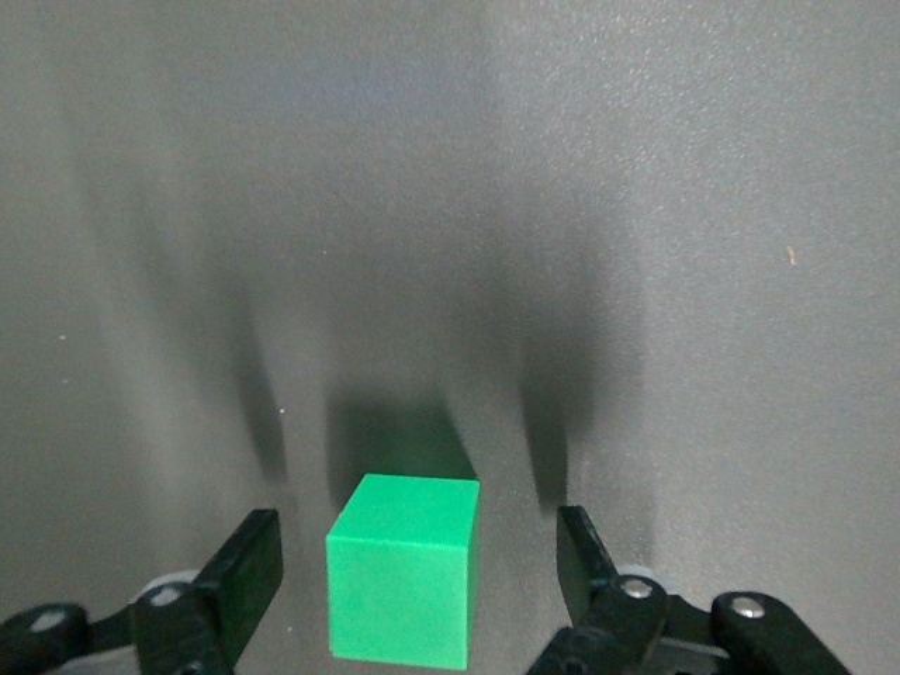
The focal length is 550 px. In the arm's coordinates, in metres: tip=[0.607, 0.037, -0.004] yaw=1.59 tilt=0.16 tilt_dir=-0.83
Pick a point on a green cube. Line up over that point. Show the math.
Green cube: at (402, 564)
Going straight down, the gripper lands at: (420, 549)
Offset right in the image ≈ 0.001 m
Offset up in the image ≈ 0.014 m (measured parallel to the ground, though from here the point appears below the landing spot)
Image right, in the arm's axes = (cos(yaw), sin(yaw)) = (cos(1.59), sin(1.59)) = (-0.019, 1.000)
Image up, in the arm's axes = (-sin(yaw), cos(yaw)) = (-1.000, -0.019)
Move = offset right * image right + offset up * image up = 0.001 * (-0.019, 1.000) + 0.014 * (-1.000, -0.019) = (-0.014, 0.001) m
Goal = tip + move = (0.607, 0.037) + (-0.014, 0.001) = (0.593, 0.038) m
Length of the move = sqrt((-0.014)^2 + 0.001^2) = 0.014 m
Lined up to begin with (within 0.02 m)? 0.014 < 0.02, so yes
